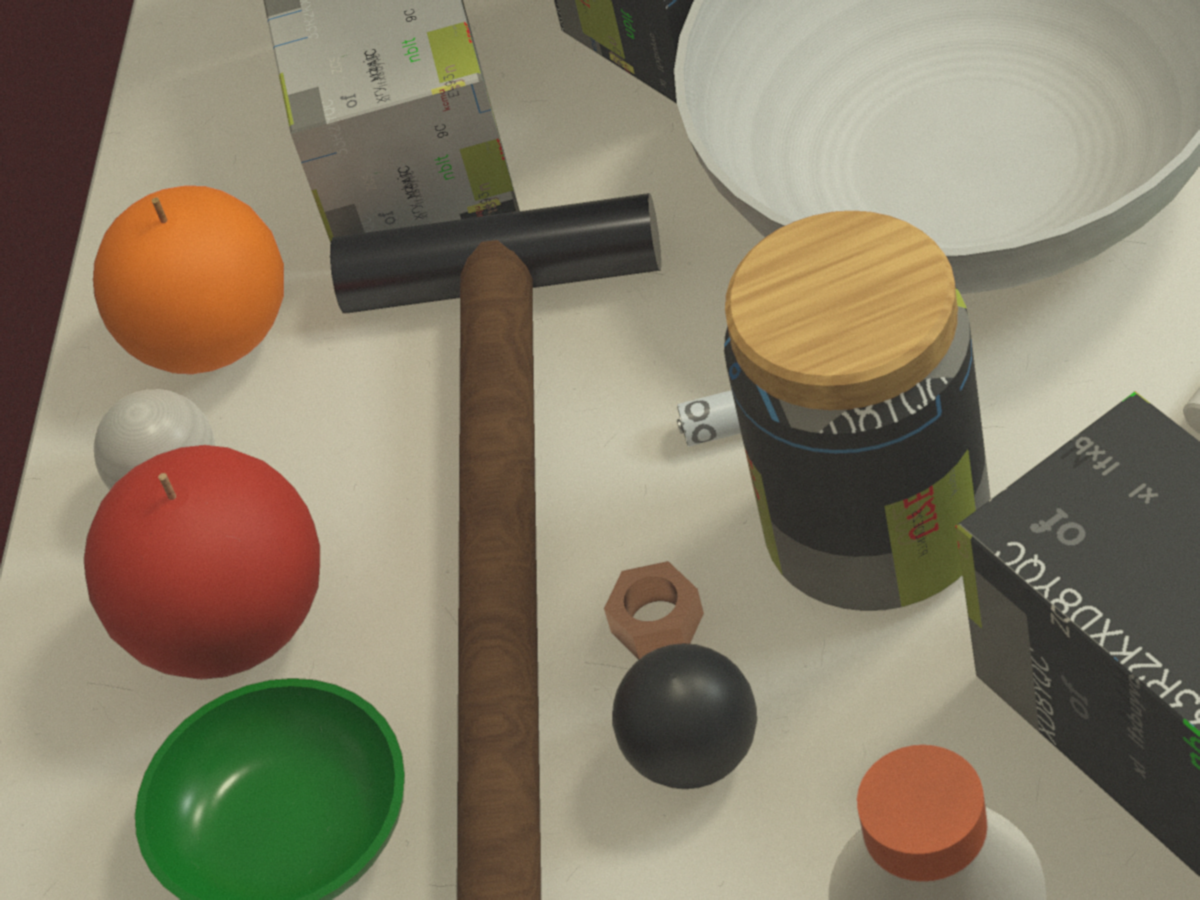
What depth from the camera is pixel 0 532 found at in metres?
1.908

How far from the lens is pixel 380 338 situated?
102.2cm

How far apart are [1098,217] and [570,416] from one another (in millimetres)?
186

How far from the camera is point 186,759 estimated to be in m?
0.910

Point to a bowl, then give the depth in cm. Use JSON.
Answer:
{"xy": [950, 119], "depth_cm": 103.3}

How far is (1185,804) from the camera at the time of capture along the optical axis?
2.680 ft

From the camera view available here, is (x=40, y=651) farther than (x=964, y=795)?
Yes

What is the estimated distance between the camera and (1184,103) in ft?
3.261

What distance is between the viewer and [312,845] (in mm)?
895

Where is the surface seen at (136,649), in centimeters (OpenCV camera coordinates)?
(-14.2, 6.1, 91.3)

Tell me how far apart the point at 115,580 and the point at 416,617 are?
9.9 centimetres

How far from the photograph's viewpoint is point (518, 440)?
955 mm

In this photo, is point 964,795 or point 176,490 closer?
point 964,795

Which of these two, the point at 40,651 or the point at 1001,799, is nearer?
the point at 1001,799

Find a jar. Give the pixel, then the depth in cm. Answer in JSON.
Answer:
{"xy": [856, 407], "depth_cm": 83.7}

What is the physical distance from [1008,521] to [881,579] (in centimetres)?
7.2

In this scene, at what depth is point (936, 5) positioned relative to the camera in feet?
3.456

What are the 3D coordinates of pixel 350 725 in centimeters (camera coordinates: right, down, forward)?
(-7.6, 8.4, 90.9)

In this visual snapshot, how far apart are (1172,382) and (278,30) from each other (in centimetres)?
32.6
